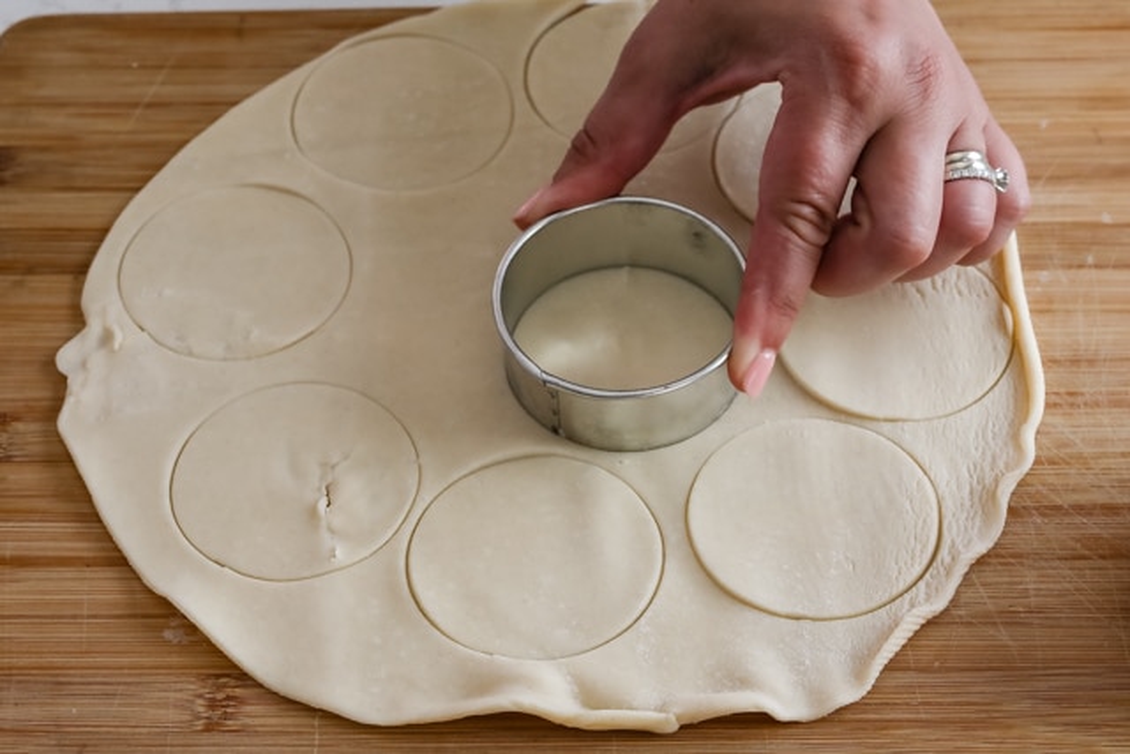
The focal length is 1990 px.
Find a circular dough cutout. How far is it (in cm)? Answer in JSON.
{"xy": [535, 558], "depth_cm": 54.2}
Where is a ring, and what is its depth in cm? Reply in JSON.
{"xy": [975, 170], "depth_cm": 54.5}
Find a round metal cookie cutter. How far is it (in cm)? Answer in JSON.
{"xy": [615, 249], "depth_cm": 59.3}
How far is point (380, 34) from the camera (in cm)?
65.2
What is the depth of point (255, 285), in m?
0.596
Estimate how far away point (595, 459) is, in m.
0.562
